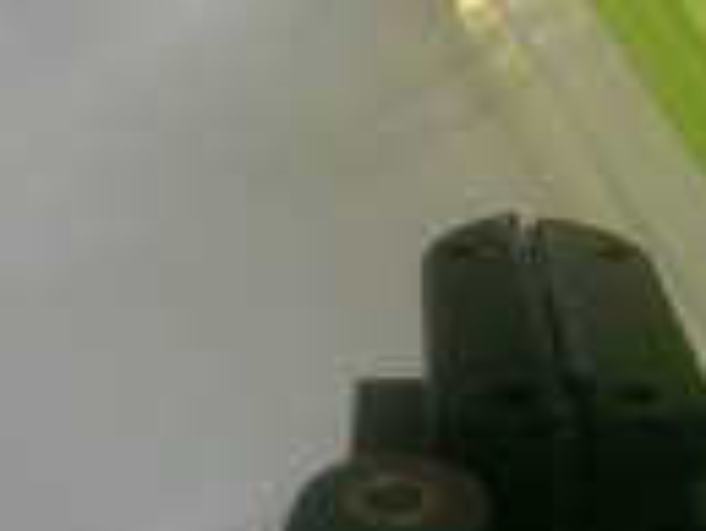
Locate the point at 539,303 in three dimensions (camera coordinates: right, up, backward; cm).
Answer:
(1.6, -0.3, -10.1)

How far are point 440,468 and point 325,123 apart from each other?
0.065m

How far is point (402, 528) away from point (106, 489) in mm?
55

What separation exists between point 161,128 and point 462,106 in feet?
0.116

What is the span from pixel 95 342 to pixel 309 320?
0.023 m

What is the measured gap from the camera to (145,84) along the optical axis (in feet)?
0.444

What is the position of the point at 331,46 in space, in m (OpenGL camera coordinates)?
(-0.002, 0.025, -0.142)

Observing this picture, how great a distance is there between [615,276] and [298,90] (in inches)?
1.95

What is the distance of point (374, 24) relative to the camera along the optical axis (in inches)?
5.65

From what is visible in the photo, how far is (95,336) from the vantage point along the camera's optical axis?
0.126m

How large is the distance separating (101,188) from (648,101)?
67 mm

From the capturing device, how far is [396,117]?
0.462 ft

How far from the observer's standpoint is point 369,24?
143 millimetres

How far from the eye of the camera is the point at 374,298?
134 millimetres

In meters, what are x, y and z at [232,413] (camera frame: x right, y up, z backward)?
(-0.013, -0.016, -0.127)

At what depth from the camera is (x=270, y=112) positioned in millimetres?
138

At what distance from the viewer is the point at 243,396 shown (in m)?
0.128

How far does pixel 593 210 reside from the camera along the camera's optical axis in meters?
0.137
